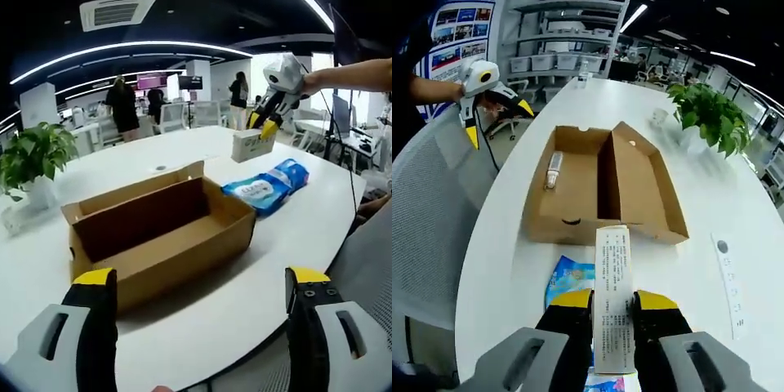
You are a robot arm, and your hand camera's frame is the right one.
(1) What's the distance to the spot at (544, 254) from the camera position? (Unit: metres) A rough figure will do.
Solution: 0.30 metres
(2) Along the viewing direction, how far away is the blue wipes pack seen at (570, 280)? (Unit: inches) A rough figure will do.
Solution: 10 inches
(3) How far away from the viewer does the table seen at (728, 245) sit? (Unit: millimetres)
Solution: 337 millimetres
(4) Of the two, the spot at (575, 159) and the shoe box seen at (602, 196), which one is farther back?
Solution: the spot at (575, 159)
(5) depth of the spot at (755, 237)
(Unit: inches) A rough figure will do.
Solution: 14 inches
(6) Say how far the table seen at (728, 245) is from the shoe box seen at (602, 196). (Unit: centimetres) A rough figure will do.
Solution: 36 centimetres
